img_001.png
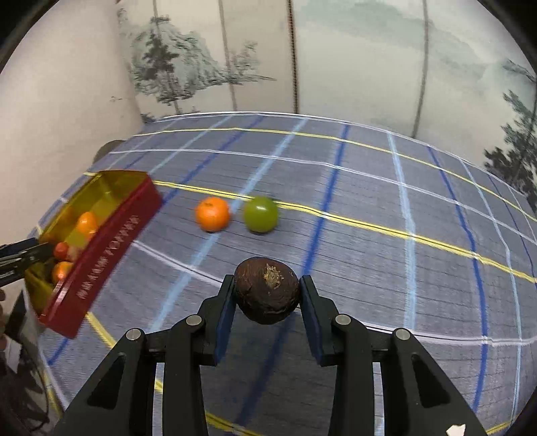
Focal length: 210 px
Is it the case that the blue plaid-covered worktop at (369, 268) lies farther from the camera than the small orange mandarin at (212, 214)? No
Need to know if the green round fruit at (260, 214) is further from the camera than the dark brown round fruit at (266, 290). Yes
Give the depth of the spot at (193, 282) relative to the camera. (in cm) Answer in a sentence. The camera is separated from the spot at (193, 282) by 17.7cm.
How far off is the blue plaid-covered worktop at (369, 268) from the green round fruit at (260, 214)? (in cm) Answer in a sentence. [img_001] The segment joining the green round fruit at (260, 214) and the blue plaid-covered worktop at (369, 268) has a length of 11.3cm.
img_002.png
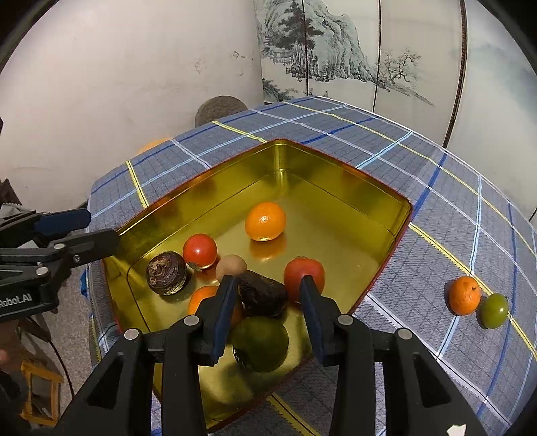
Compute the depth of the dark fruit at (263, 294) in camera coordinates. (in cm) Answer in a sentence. The range from the camera to the dark fruit at (263, 294) is 12.7cm.
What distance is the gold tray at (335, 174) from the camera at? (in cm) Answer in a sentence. The gold tray at (335, 174) lies at roughly 20.9cm from the camera.
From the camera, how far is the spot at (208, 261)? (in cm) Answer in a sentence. From where the picture was taken, the spot at (208, 261) is about 16.6cm away.
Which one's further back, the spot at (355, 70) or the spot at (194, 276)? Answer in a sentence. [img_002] For the spot at (355, 70) versus the spot at (194, 276), the deeper object is the spot at (355, 70).
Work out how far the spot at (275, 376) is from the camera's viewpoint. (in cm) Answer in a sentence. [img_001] The z-distance from the camera to the spot at (275, 376) is 11.9cm.
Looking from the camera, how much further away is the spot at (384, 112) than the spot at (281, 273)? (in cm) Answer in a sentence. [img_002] How much farther the spot at (384, 112) is than the spot at (281, 273) from the camera: 62.8cm.
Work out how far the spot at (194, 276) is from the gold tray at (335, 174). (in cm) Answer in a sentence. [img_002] A straight line from the spot at (194, 276) to the gold tray at (335, 174) would be 17.6cm long.
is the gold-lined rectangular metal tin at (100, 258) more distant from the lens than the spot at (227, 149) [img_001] No
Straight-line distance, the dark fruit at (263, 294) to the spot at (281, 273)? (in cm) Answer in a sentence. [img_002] The dark fruit at (263, 294) and the spot at (281, 273) are 4.8cm apart.
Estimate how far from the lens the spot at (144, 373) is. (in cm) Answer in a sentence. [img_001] From where the picture was taken, the spot at (144, 373) is about 5.1cm away.
